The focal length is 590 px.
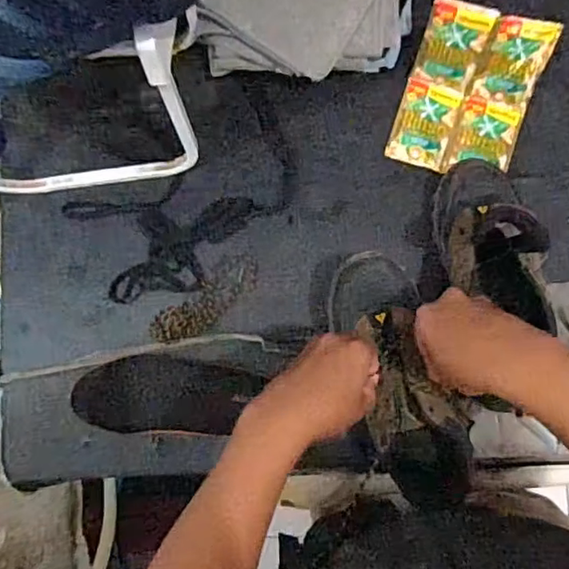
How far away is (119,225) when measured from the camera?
75.5 centimetres

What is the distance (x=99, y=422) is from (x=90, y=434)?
0.02m

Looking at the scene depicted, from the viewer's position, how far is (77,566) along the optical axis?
139.7cm

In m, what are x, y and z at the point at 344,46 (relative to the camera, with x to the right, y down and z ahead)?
(0.068, -0.267, 0.686)

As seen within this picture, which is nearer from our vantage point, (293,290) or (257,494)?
(257,494)

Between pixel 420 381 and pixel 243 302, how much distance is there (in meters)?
0.24

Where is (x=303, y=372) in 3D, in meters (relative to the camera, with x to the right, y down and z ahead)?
(0.016, 0.075, 0.501)

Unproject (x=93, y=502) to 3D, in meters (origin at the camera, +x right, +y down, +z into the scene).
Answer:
(-0.458, 0.523, 1.424)

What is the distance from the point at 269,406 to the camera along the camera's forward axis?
47.9 centimetres

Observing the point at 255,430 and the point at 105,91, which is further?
the point at 105,91

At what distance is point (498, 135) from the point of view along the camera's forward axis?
0.71 m

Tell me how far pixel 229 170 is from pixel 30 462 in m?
0.43

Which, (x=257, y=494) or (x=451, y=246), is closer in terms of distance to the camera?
(x=257, y=494)

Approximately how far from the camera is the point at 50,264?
0.77 meters

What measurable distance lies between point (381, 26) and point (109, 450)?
0.60 metres

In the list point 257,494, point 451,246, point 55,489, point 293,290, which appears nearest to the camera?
point 257,494

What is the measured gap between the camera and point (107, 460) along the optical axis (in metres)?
0.73

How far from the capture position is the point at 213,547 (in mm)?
419

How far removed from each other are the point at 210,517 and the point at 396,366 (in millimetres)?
247

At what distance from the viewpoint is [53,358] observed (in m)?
0.74

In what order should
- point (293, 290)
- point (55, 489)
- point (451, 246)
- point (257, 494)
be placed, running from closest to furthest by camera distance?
point (257, 494) → point (451, 246) → point (293, 290) → point (55, 489)

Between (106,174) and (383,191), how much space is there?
1.129 feet

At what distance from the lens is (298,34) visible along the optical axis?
0.69 meters
